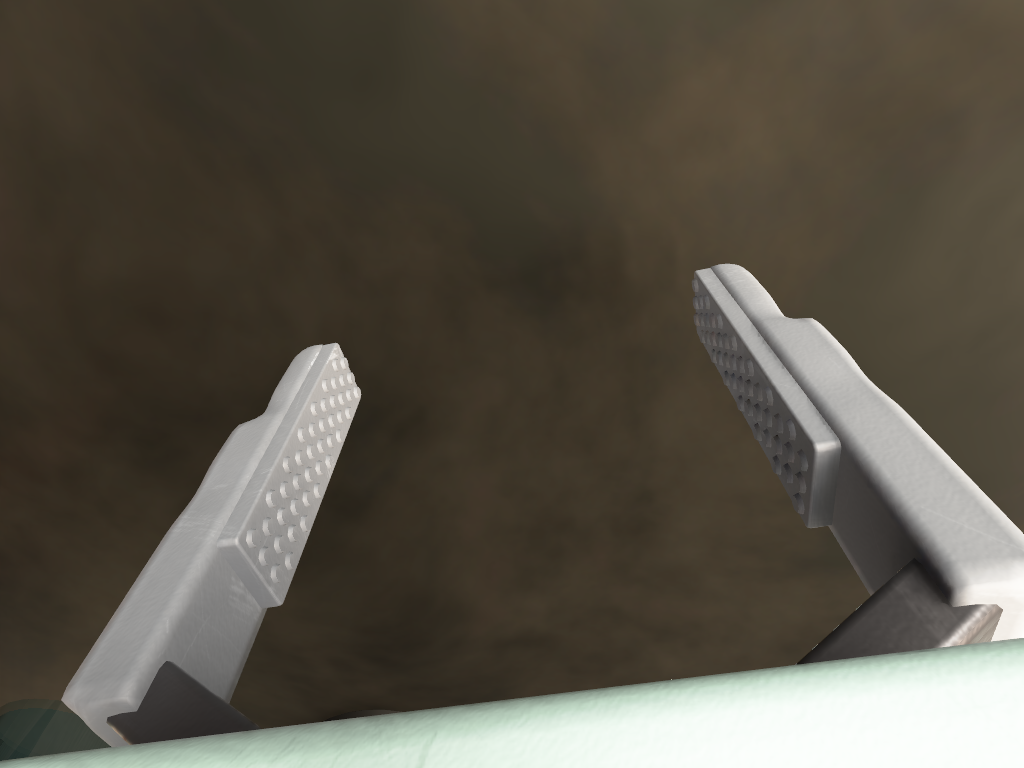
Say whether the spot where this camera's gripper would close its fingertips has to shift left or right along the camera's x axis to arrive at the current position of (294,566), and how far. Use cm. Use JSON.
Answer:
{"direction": "left", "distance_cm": 3.8}

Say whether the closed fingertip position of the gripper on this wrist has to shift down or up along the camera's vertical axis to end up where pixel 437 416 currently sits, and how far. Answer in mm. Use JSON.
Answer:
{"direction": "down", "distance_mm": 21}

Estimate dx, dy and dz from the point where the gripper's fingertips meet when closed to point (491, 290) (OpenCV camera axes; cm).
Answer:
(-0.6, -1.4, 1.9)

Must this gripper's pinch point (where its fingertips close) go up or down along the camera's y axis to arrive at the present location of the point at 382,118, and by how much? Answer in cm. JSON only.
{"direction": "up", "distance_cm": 4.9}

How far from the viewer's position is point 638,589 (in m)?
0.222

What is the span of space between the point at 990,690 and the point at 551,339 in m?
0.132

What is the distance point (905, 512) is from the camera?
0.063m

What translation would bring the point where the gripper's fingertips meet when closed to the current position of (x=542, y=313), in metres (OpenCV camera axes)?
(0.007, -0.008, 0.023)

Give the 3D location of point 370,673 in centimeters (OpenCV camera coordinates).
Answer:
(-6.1, 12.6, 25.2)

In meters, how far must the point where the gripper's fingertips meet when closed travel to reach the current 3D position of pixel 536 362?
0.032

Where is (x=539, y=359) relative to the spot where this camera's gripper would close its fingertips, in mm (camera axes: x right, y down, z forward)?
(7, 4, 31)

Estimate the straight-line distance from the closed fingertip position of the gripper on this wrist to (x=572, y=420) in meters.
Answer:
0.051

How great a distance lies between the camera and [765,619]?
0.233m

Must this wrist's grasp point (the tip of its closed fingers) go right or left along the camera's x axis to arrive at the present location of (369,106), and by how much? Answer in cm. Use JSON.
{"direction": "left", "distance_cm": 3.3}

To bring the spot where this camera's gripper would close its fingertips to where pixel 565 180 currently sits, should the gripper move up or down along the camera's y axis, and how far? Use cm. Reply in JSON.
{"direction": "up", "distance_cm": 3.7}

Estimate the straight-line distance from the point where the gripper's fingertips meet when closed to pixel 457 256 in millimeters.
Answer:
30

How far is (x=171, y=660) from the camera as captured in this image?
0.073 metres

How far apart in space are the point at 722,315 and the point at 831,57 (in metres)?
0.066

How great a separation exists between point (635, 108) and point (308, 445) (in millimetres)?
100

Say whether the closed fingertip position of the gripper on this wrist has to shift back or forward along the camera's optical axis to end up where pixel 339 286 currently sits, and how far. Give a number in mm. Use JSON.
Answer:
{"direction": "forward", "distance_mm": 18}
